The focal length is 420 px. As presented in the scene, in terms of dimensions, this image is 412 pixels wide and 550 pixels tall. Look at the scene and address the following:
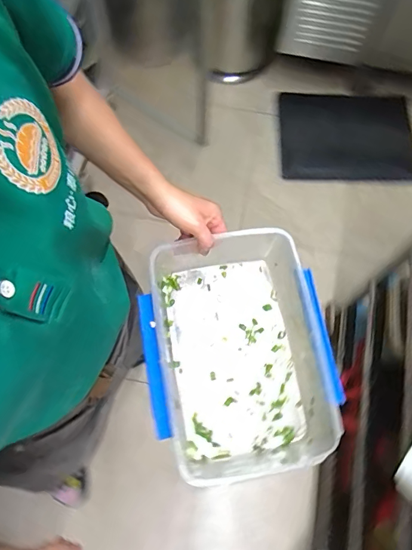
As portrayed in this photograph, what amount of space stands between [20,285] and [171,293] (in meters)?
0.372

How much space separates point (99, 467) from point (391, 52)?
5.880ft

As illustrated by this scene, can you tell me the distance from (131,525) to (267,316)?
0.956m

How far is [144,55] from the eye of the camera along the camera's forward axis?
1.769 meters

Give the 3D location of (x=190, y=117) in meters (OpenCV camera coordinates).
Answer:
(-0.064, -0.666, 1.795)

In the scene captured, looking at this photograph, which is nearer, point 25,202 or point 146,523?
point 25,202

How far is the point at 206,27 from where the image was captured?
1692 mm

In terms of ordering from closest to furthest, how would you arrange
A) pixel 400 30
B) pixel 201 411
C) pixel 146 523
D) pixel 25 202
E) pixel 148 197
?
pixel 25 202 < pixel 148 197 < pixel 201 411 < pixel 146 523 < pixel 400 30

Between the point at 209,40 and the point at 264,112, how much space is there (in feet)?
1.192

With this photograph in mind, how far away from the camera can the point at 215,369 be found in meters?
0.611

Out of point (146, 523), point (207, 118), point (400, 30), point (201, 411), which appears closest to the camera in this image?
point (201, 411)

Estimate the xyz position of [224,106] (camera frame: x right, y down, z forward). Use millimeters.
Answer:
(80, -737, 1852)

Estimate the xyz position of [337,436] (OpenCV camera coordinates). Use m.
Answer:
(0.161, 0.198, 0.511)

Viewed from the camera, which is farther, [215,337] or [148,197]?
[215,337]

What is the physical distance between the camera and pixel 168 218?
54.9cm

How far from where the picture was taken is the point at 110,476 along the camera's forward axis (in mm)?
1283

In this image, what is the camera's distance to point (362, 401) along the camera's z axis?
1.025m

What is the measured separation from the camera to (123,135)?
1.663 feet

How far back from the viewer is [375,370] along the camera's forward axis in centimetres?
108.5

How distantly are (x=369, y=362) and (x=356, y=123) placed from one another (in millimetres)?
1167

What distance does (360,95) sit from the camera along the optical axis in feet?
6.259

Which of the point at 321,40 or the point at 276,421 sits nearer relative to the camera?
the point at 276,421

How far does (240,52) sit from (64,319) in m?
1.870
